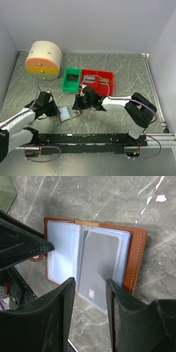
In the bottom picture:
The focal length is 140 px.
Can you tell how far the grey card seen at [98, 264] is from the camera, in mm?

169 millimeters

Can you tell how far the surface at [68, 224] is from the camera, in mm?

194 millimeters

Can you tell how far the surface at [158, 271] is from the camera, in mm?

140 millimeters

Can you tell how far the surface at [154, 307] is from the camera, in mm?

36 millimeters

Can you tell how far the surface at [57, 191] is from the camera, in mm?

209 millimeters

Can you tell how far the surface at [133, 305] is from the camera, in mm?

74 millimeters

